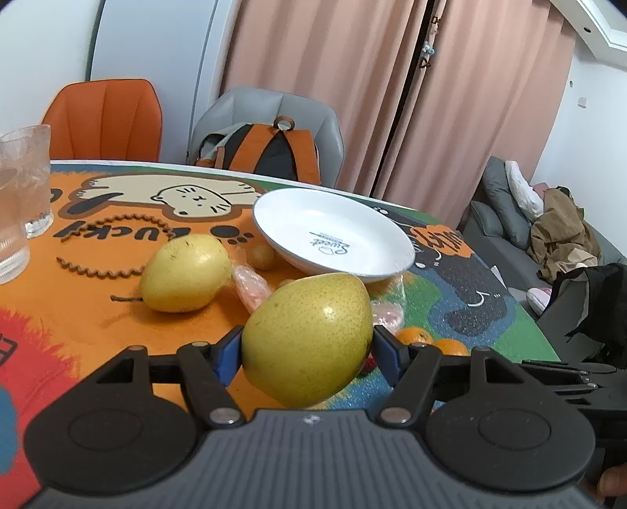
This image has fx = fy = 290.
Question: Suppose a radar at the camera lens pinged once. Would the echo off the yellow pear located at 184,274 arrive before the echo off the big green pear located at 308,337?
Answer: No

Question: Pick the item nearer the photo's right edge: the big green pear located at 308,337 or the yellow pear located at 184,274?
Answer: The big green pear

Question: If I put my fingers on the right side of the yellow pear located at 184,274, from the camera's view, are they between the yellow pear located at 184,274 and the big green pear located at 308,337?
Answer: Yes

